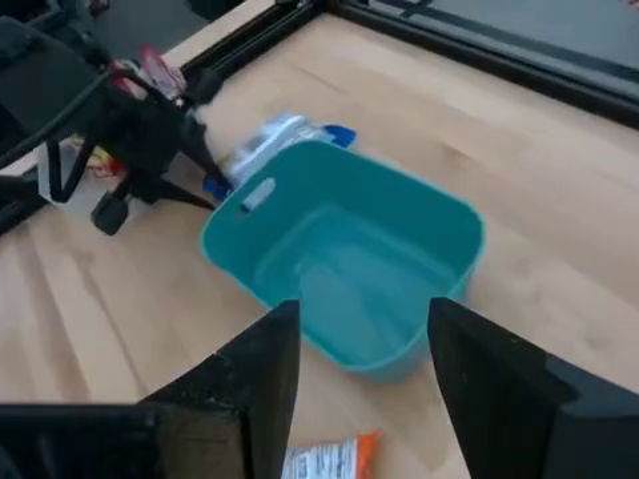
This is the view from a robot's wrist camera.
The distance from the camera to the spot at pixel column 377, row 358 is 33.5 centimetres.
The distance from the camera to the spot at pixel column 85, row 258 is 49.7 centimetres.
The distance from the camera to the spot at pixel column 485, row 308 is 33.7 centimetres.
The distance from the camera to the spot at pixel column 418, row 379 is 32.0 centimetres.
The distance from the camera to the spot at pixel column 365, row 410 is 31.7 centimetres.
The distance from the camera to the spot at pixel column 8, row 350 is 44.8 centimetres.
